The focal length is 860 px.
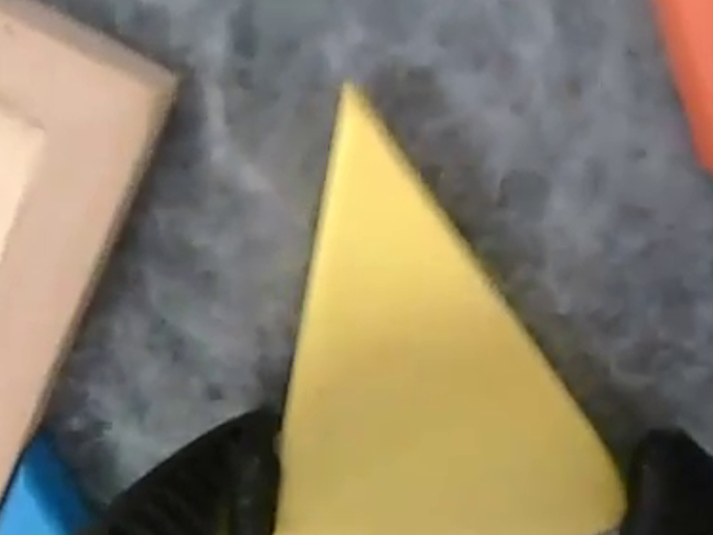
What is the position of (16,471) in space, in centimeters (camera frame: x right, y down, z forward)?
(-4.6, 2.7, 11.5)

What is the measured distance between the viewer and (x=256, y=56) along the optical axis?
3.82 inches

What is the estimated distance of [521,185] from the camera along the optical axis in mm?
102

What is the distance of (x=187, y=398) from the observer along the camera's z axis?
12.1cm

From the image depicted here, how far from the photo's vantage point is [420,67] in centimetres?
9.7

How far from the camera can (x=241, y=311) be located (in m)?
0.11

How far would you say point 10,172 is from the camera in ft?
0.33

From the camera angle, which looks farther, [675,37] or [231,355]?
[231,355]

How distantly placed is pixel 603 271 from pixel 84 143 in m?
0.06

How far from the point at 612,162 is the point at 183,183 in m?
0.05

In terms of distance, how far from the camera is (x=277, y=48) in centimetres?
9.6

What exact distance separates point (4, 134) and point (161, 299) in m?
0.03

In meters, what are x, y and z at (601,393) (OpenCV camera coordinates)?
(0.032, 0.017, 0.115)

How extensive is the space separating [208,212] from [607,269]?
0.05 metres

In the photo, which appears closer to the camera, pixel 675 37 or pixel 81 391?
pixel 675 37

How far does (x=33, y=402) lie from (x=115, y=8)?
49 millimetres

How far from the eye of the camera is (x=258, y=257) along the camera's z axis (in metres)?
0.11

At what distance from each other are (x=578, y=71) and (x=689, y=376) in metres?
0.04

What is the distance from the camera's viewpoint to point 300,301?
11.2 centimetres

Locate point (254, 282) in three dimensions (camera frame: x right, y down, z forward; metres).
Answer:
(-0.013, 0.002, 0.111)
